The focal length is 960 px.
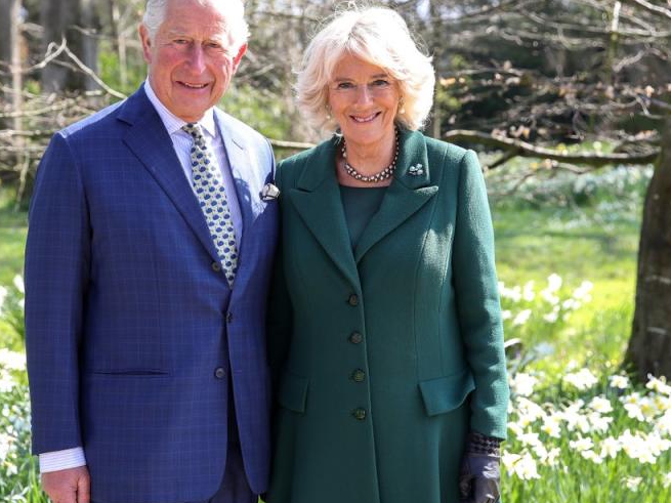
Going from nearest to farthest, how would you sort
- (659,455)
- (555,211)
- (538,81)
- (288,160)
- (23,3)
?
(288,160) → (659,455) → (538,81) → (555,211) → (23,3)

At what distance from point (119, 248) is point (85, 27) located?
7472 mm

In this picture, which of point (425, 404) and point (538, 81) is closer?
point (425, 404)

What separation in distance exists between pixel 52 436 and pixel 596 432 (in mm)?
2374

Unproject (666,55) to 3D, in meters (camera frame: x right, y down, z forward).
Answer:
(1.82, -1.08, 5.39)

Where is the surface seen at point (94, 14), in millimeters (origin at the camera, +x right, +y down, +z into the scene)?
(-2409, -2371, 9427)

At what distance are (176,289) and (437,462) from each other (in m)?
0.72

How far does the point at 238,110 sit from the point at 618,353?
182 inches

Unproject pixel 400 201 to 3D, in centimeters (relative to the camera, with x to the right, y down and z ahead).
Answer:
(15, -12, 222)

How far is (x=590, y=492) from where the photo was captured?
10.1ft

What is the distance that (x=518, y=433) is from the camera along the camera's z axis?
3212mm

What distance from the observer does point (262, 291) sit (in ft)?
7.31

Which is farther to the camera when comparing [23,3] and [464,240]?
[23,3]

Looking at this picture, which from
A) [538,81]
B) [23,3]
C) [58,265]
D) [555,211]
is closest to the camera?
[58,265]

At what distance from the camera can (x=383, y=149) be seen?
2.31 metres

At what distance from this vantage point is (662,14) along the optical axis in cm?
533

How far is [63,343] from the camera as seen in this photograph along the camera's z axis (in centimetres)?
201

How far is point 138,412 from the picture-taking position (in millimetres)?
2038

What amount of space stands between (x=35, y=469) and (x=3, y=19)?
1022 cm

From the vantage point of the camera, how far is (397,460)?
2.20m

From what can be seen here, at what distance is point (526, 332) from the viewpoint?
19.8 feet

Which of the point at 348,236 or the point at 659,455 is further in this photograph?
the point at 659,455

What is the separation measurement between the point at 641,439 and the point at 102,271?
6.64 ft
